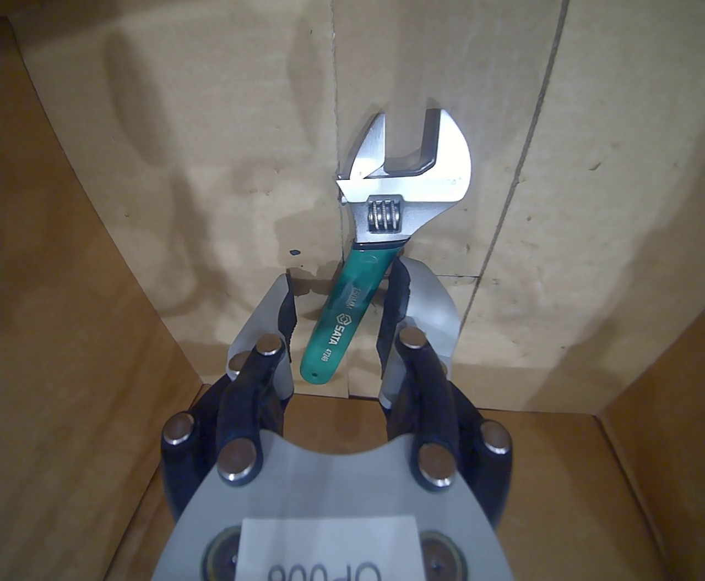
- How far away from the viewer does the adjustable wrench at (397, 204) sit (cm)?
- about 9.2 centimeters
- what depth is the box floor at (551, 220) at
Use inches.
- about 3.7 inches
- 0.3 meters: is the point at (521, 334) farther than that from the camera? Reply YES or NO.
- NO
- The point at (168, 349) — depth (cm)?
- about 16.8 centimeters
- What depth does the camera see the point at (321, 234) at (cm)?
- about 11.1 centimeters
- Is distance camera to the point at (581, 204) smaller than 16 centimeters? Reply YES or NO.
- YES
